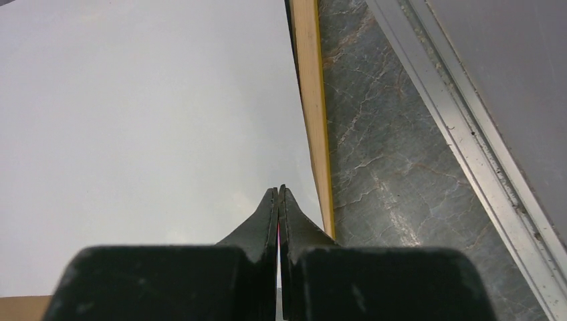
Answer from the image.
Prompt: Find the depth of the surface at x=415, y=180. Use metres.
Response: The camera is 0.219 metres from the surface at x=415, y=180.

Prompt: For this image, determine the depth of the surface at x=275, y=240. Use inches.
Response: Maybe 3.3 inches.

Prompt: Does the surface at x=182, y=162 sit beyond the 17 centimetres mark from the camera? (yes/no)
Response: yes

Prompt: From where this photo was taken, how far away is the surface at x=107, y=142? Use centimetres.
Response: That's 28.5 centimetres.

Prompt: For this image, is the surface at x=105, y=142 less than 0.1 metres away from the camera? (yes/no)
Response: no

